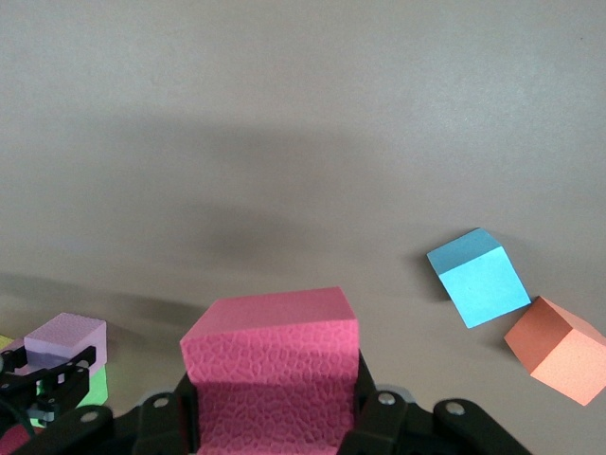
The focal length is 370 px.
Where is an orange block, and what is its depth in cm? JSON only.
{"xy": [559, 348], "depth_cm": 32.1}
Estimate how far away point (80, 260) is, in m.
0.440
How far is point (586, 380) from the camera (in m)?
0.325
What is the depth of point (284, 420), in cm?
12.3
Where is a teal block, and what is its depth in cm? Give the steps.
Location: (478, 278)
Edge pixels: (457, 238), (498, 316)
Apparent span = √((498 - 457)² + (316 - 238)²) = 88 px
Real span ≈ 8.0 cm
Distance from the camera = focal length · real span / apparent span = 370 · 8.0 / 88 = 33.6 cm
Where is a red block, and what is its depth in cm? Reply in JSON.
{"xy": [273, 373], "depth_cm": 12.3}
